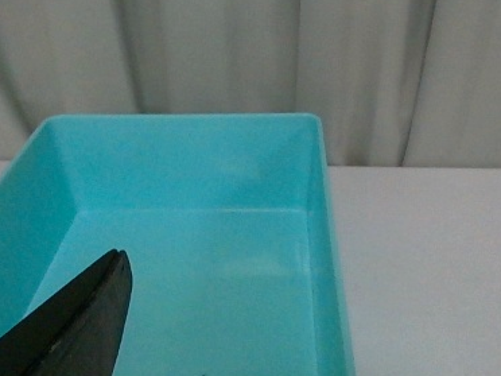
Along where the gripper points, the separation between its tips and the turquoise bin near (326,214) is 8.3 inches.
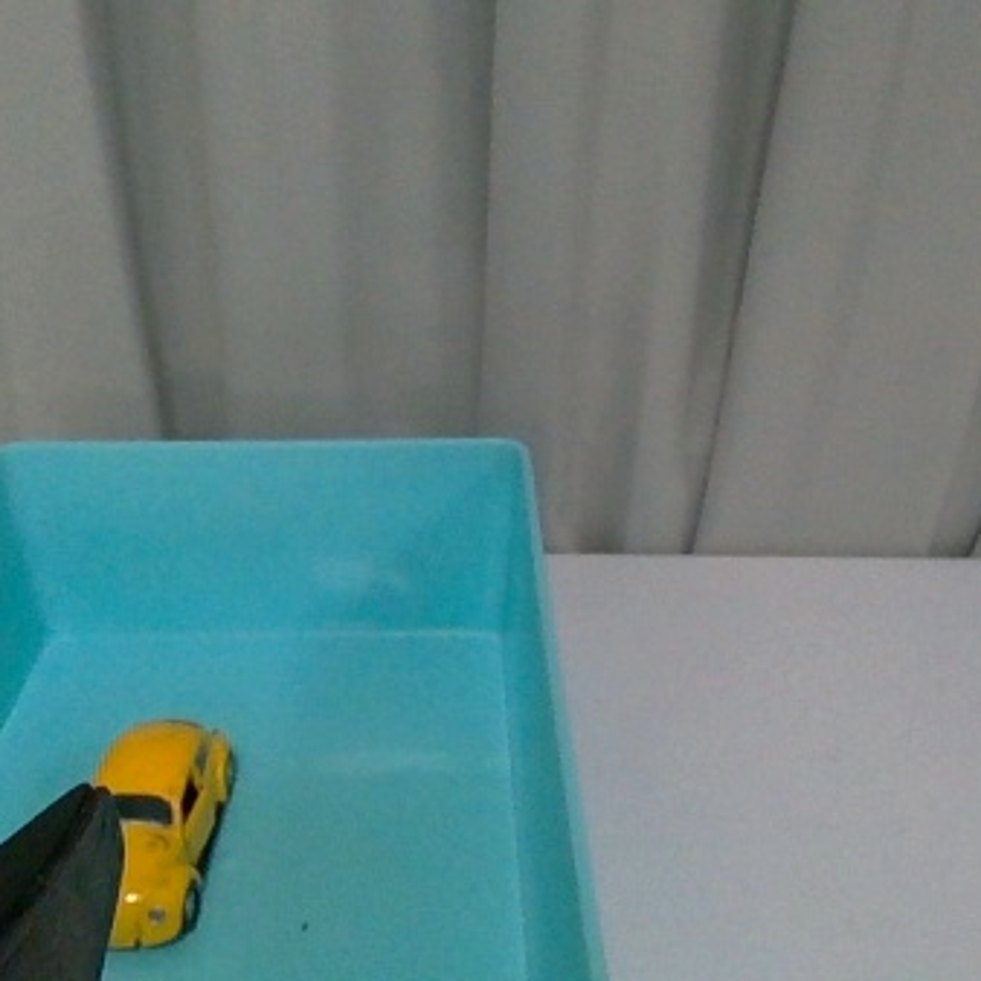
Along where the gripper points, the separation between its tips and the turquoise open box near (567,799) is 5.9 inches.
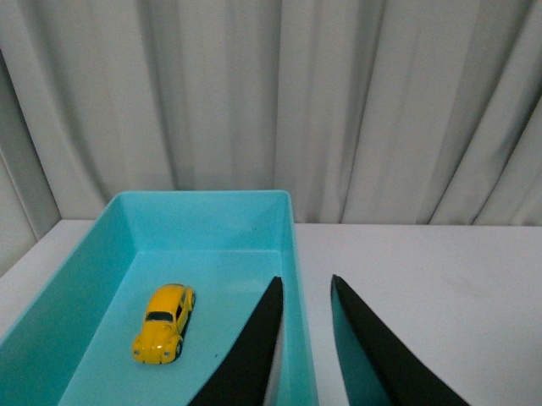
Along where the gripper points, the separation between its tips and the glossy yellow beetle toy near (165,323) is 6.9 inches.
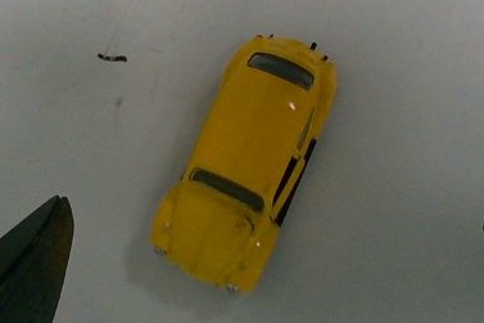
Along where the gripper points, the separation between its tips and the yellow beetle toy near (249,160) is 2.4 inches.
